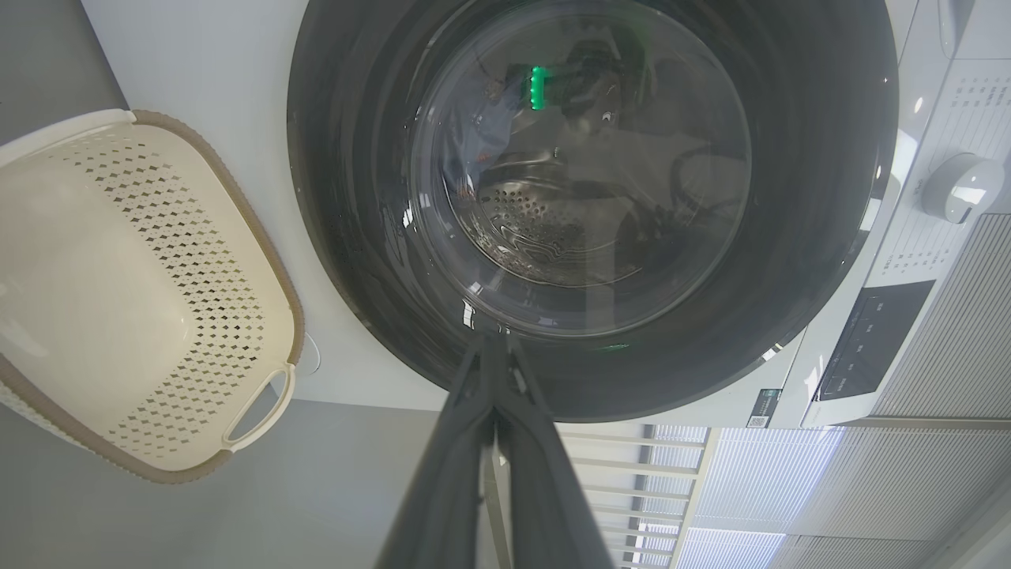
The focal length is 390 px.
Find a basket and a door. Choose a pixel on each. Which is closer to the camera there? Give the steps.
Basket: at (158, 230), depth ≈ 38.6 cm
Door: at (355, 237), depth ≈ 34.2 cm
Compare the depths: 34.2 < 38.6
Closer: door
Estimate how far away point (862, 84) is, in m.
0.235
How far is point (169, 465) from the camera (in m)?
0.324
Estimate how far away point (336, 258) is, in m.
0.352
